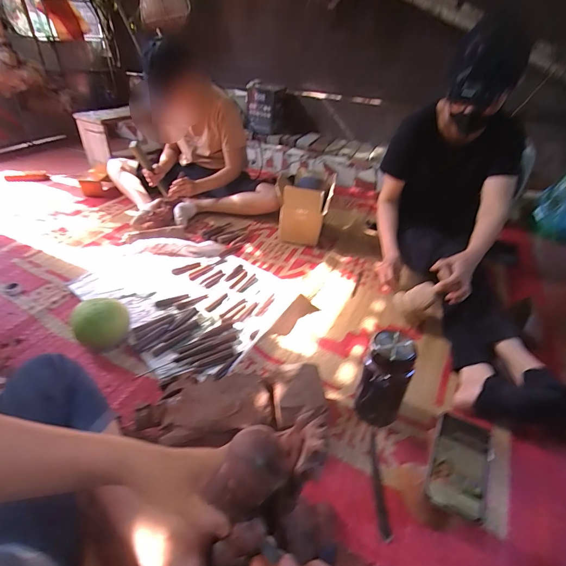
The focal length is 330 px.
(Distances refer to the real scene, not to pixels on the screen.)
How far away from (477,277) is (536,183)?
2.705 ft

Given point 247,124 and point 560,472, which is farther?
point 247,124

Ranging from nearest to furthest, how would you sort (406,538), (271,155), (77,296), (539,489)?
1. (406,538)
2. (539,489)
3. (77,296)
4. (271,155)

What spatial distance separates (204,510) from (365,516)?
15.73 inches

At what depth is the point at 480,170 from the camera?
103.6cm

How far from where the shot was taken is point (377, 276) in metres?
1.162

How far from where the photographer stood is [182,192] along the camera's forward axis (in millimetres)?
1402

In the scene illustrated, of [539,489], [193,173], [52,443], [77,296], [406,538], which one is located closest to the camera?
[52,443]

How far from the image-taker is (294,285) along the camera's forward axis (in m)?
1.078

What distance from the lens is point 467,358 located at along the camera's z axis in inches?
32.69

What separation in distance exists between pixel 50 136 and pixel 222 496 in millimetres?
2687

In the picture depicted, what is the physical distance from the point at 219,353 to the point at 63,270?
0.692 metres

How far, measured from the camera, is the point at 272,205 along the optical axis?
1409 millimetres

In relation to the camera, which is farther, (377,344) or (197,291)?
(197,291)

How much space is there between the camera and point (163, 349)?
861 mm

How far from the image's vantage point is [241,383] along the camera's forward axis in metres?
0.685

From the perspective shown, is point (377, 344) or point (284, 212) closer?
point (377, 344)

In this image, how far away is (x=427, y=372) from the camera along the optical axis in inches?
32.97

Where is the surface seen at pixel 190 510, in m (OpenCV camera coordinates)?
(-0.086, 0.212, 0.305)

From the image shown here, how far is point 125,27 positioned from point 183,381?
2.483m

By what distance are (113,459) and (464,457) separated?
470mm

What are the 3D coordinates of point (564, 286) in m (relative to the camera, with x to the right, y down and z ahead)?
(0.950, 0.012, 1.106)

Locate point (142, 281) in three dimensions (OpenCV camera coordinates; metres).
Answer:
(-0.462, -0.004, 1.078)
